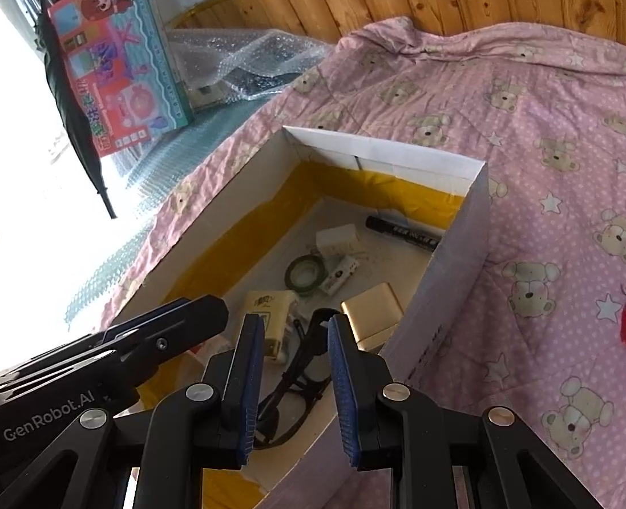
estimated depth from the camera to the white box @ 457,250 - 230 mm.
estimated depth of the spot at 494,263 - 311 mm.
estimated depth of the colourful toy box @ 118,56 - 675 mm.
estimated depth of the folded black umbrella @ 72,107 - 641 mm.
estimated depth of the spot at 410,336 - 210 mm.
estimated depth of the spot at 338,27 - 628 mm.
